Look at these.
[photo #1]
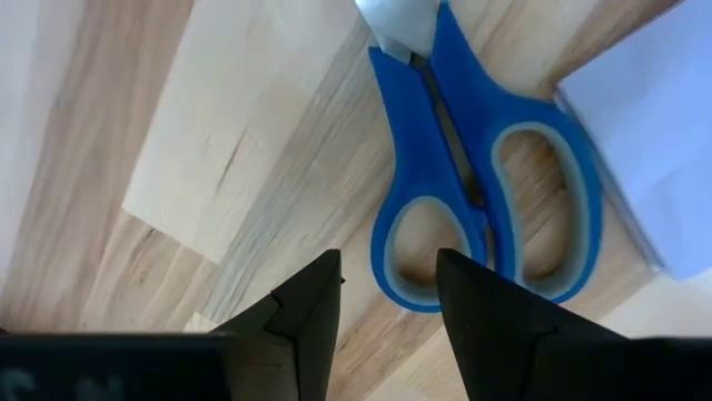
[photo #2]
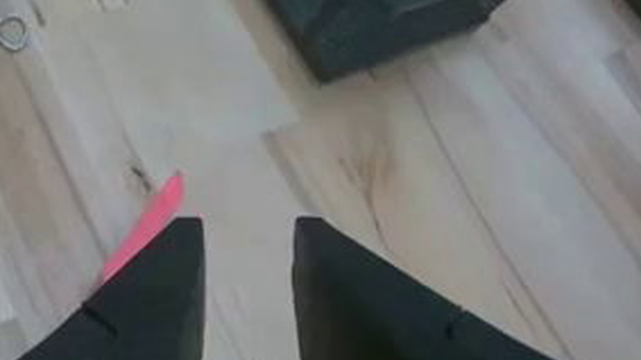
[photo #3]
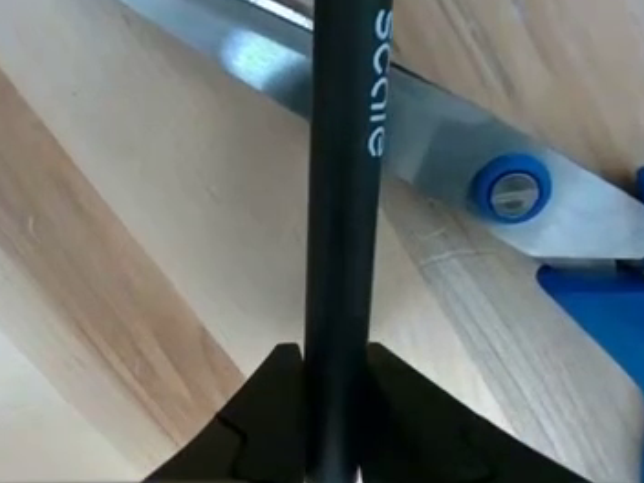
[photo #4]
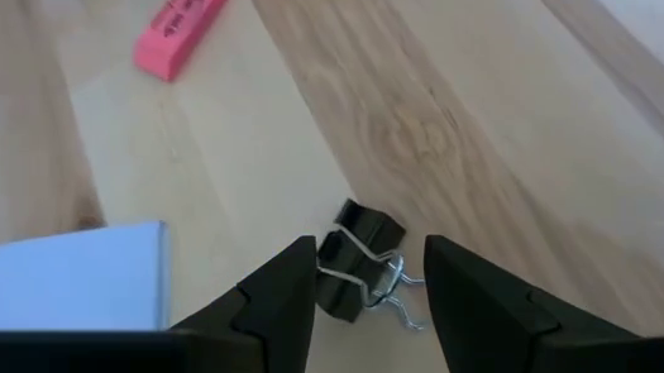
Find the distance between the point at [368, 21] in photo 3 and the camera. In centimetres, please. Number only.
7.1
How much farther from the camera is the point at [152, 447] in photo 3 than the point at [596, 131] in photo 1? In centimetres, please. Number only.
3.5
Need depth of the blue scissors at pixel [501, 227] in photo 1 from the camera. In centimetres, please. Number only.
11.3
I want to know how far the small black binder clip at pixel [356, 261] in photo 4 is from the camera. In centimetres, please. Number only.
11.8
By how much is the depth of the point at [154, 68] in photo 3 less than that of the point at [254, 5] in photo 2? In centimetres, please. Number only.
21.5
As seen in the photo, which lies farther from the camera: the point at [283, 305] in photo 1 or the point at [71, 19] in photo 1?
point at [71, 19] in photo 1
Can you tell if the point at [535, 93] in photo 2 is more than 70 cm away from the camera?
No.
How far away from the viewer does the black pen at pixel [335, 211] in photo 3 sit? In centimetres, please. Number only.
7.9
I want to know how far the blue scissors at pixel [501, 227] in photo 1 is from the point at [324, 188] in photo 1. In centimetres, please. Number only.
5.9
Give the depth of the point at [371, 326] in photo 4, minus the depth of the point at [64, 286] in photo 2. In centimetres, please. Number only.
-10.5
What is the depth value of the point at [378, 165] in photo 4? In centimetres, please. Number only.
13.7
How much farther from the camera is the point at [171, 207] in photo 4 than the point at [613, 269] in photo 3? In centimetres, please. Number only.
4.8
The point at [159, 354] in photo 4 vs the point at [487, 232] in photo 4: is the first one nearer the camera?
Yes.
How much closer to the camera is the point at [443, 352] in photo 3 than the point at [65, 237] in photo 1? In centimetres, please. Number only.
3.1
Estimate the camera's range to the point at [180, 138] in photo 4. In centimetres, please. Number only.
15.6
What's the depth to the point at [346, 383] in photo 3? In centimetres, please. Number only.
8.8
